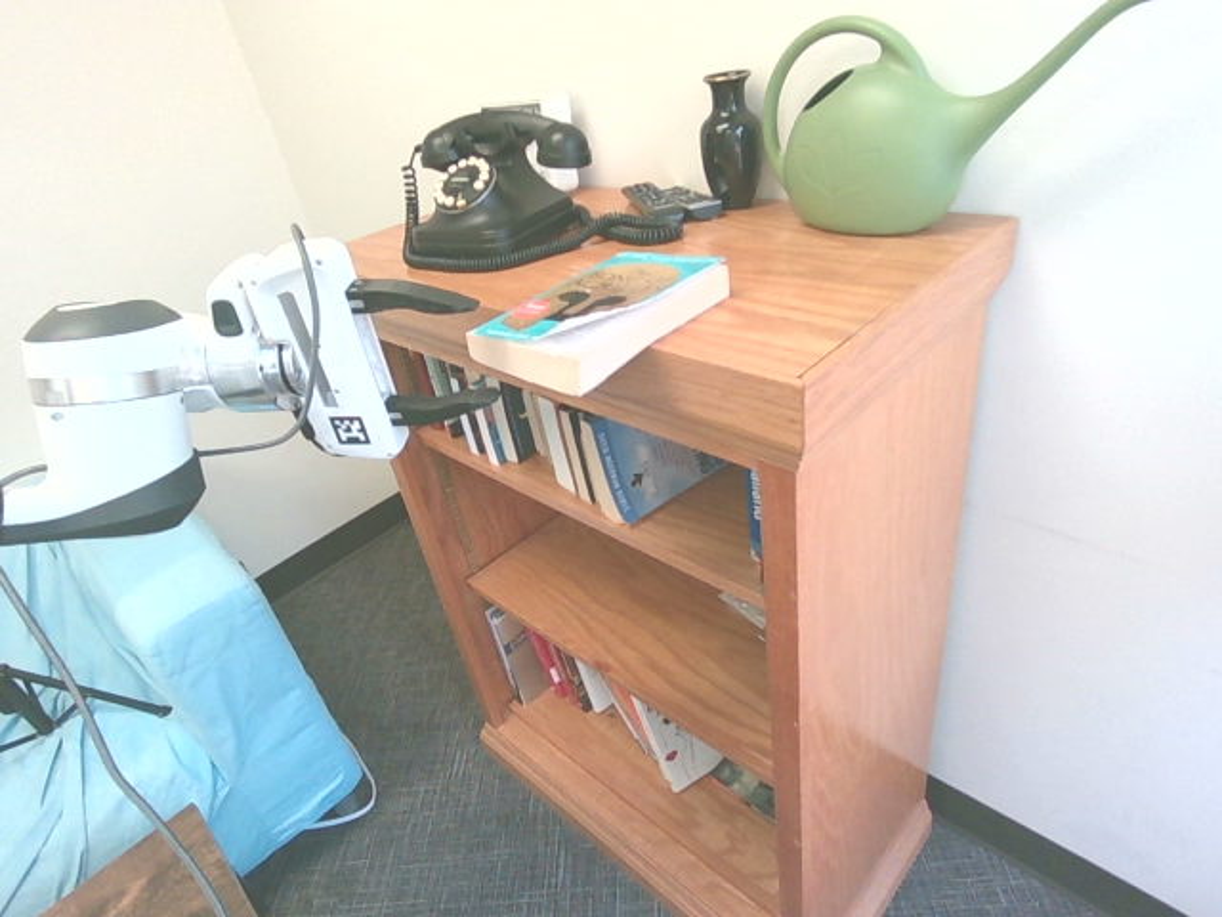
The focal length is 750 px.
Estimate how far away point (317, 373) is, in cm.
62.7
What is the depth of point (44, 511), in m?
0.530
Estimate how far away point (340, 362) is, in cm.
61.2
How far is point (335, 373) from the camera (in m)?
0.621
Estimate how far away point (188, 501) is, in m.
0.584
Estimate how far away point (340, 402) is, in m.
0.641
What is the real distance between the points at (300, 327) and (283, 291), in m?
0.034
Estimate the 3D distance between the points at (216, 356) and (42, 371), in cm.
11.4
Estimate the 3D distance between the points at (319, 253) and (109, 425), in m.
0.194
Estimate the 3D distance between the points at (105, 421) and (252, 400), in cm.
10.7
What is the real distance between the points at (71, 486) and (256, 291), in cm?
19.2
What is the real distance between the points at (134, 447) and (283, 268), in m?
0.171
